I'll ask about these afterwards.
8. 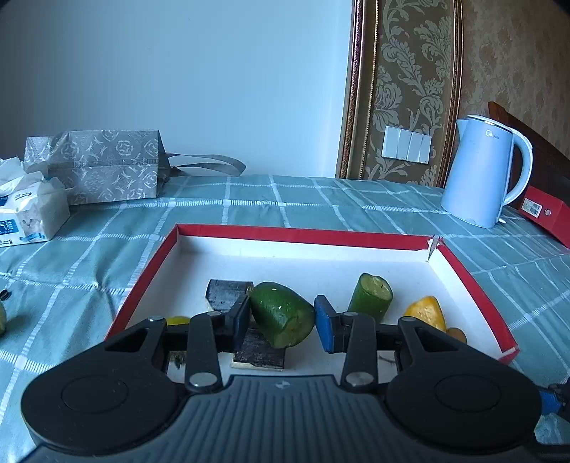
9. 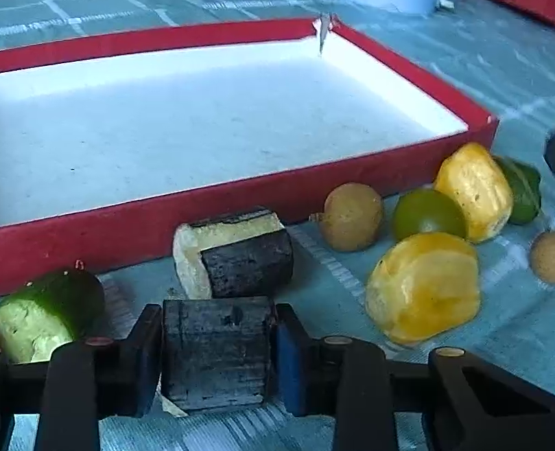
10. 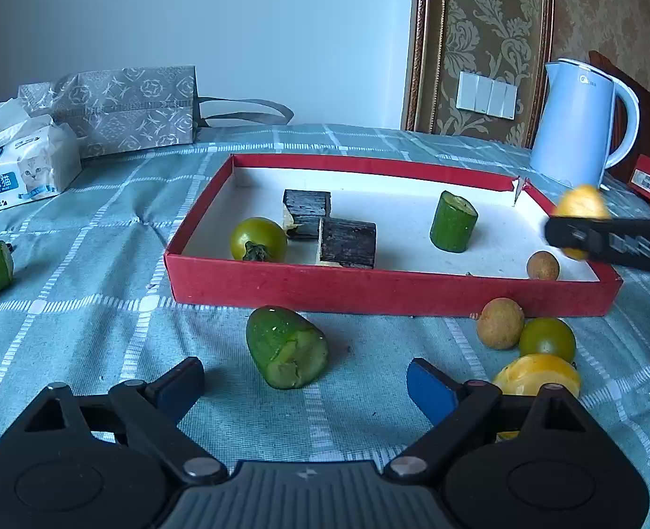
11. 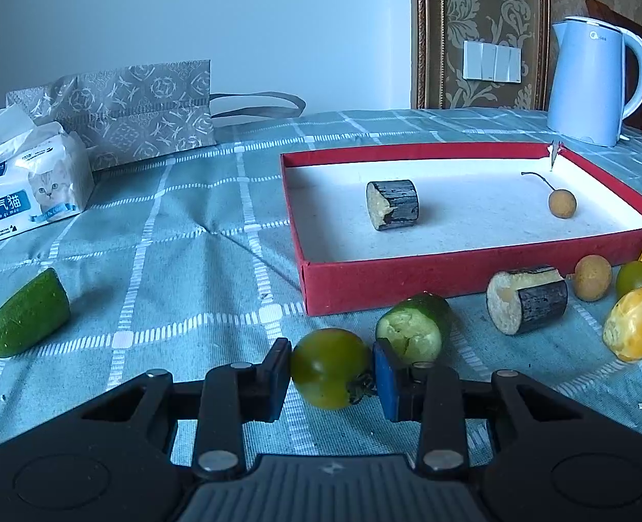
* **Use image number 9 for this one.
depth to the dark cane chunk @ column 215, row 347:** 132 mm
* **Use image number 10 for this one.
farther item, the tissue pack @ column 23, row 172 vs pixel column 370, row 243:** the tissue pack @ column 23, row 172
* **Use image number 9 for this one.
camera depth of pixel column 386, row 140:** 315 mm
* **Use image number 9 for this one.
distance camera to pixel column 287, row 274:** 186 mm
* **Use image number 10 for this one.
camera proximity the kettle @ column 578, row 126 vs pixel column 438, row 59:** the kettle @ column 578, row 126
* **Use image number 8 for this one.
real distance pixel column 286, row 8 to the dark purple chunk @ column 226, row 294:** 711 mm
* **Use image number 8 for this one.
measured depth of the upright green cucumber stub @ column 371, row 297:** 200 mm
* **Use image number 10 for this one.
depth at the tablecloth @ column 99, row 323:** 168 mm
